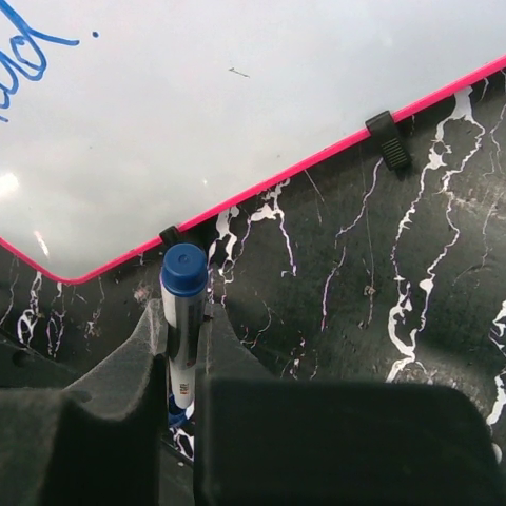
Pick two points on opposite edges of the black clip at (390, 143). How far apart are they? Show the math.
Actual span ≈ 3.3 cm
Opposite edges: (376, 116), (403, 169)
Span in pixels = sqrt((403 - 376)^2 + (169 - 116)^2) = 59 px
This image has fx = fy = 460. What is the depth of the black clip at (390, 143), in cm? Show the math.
Distance = focal length * actual span / span in pixels = 460 * 3.3 / 59 = 25.7 cm
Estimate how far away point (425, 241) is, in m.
0.26
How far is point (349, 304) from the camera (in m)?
0.28
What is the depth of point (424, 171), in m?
0.26
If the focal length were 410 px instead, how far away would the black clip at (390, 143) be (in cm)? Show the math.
Distance = focal length * actual span / span in pixels = 410 * 3.3 / 59 = 22.9 cm
